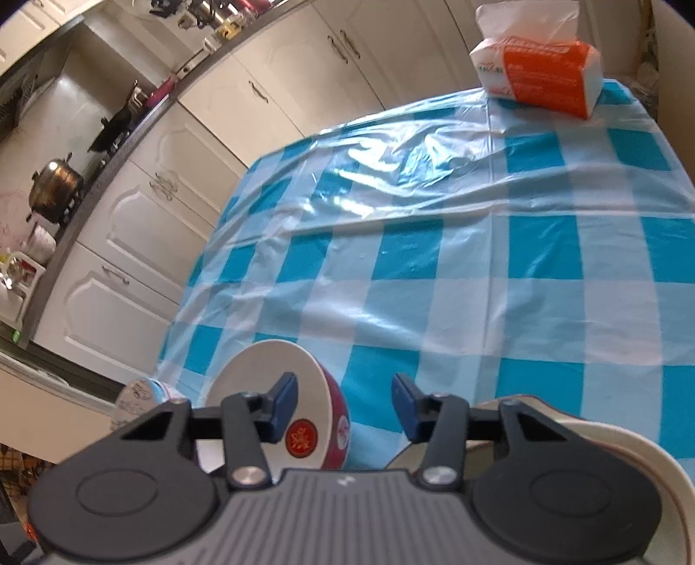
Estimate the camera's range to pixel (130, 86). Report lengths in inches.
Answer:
45.3 inches or so.
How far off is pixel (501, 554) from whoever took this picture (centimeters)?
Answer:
It's roughly 3.4 centimeters from the lens.
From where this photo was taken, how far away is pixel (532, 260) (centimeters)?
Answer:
Depth: 19.1 centimeters.
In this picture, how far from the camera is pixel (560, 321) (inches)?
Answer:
Depth: 6.5 inches.
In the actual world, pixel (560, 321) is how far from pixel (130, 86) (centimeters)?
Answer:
Estimated: 201.9 centimeters.
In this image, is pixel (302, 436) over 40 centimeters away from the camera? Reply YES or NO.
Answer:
NO
